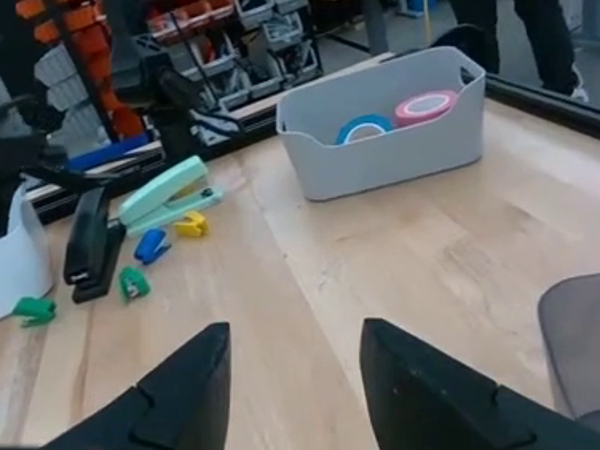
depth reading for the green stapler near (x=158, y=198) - 22.7 in
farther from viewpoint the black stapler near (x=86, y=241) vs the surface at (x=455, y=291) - The black stapler near (x=86, y=241)
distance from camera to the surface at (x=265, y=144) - 28.4 in
